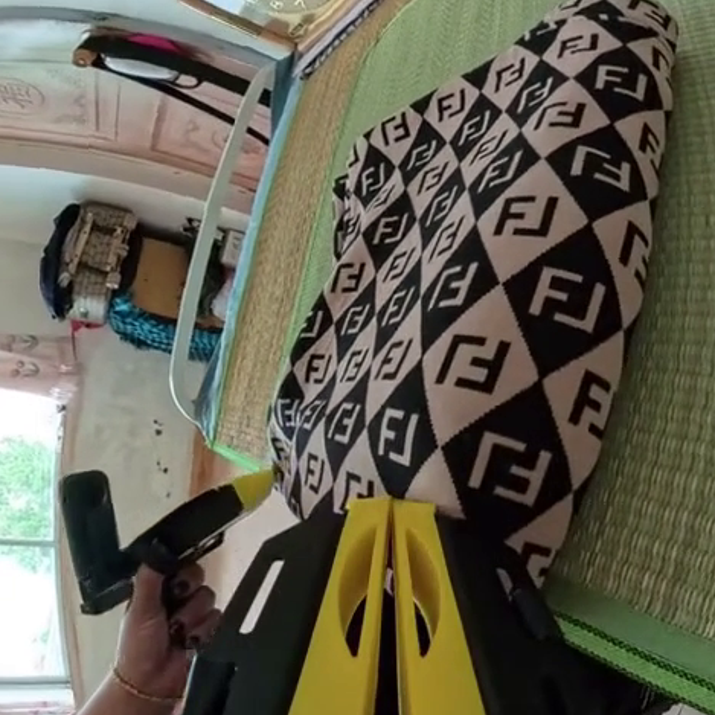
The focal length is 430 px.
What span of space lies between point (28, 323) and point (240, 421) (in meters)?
2.63

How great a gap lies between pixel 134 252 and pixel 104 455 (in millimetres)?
1364

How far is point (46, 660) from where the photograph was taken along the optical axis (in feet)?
7.35

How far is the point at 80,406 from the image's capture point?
253.2 centimetres

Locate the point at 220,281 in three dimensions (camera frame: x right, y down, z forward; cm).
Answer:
(-73.4, -44.0, 231.6)

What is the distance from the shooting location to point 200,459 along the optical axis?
2.87 m

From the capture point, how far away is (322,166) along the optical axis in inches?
26.75

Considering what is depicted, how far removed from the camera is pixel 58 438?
8.050 feet

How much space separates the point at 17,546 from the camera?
91.21 inches

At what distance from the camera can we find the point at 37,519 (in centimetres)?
242.2

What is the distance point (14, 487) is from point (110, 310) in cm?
151.2

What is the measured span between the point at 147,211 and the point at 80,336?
1.01 metres

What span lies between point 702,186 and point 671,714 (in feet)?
2.45

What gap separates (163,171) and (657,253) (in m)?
2.23

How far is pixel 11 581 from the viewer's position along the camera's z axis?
2.26 meters

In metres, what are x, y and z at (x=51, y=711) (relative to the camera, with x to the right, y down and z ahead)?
(-2.432, 2.324, 1.928)

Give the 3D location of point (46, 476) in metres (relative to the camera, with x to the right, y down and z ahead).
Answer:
(-2.185, 0.636, 2.468)

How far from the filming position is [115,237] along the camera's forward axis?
2029mm
